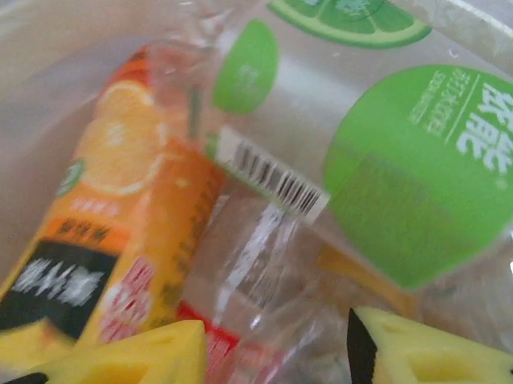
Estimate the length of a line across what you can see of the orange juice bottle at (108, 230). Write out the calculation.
Real size ≈ 5.1 cm
Edges: (54, 200), (186, 274)
Size in the image = sqrt((186 - 54)^2 + (274 - 200)^2) = 151 px
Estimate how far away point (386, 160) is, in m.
0.085
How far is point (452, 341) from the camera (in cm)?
7.2
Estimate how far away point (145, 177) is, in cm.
13.3
